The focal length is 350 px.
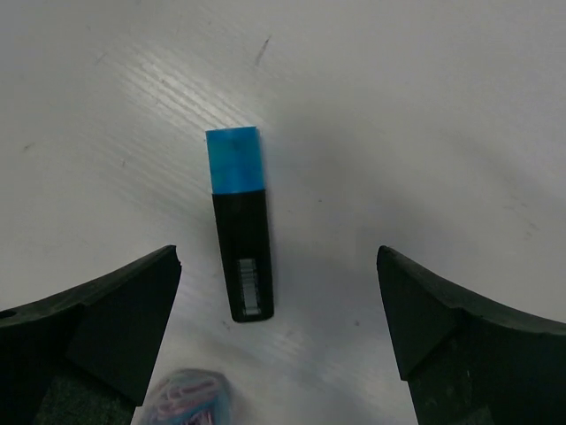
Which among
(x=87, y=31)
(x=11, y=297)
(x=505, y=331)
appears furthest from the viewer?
(x=11, y=297)

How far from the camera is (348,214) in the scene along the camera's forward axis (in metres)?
0.195

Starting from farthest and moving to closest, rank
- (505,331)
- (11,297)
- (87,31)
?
(11,297)
(87,31)
(505,331)

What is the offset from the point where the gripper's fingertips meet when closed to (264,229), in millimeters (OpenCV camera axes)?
(-8, -9, 34)

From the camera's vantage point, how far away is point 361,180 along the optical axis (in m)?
0.192

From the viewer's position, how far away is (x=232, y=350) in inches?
8.09

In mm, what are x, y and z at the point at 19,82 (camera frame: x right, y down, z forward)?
(-139, -65, 175)

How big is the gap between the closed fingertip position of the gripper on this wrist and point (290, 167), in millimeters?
58

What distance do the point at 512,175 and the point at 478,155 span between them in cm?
2.4

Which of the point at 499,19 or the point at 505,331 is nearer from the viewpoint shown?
the point at 505,331

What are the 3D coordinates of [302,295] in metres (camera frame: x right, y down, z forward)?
(0.006, 0.050, 0.202)

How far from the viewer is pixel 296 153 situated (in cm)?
18.8

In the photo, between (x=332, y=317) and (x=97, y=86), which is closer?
(x=97, y=86)

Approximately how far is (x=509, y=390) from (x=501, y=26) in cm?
19.2

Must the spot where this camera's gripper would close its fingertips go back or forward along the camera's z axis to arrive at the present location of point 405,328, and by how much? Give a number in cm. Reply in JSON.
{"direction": "back", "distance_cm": 3.6}

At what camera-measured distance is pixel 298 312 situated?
0.204m

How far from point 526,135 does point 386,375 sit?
163 millimetres

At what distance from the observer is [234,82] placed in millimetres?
181

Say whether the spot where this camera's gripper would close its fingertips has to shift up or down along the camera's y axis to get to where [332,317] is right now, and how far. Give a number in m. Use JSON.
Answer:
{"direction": "down", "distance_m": 0.044}

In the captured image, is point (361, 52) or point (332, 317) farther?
point (332, 317)

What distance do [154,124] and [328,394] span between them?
18.8 cm

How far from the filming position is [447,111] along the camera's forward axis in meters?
0.188

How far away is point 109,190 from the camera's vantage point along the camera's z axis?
0.187m

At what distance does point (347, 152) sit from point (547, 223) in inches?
5.02

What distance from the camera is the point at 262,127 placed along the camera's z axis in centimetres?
18.5

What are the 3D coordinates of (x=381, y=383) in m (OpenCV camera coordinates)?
(0.056, 0.108, 0.214)

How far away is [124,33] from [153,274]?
0.129 meters
